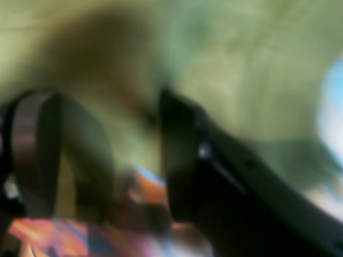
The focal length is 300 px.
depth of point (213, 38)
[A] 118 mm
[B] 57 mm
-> A
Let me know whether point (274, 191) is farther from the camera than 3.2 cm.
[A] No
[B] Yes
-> B
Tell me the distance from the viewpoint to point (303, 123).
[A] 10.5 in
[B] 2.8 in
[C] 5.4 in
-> C
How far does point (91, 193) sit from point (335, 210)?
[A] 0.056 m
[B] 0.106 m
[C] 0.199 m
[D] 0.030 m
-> B
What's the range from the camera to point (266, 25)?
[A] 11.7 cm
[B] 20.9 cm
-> A
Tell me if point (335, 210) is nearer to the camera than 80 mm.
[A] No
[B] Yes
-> A
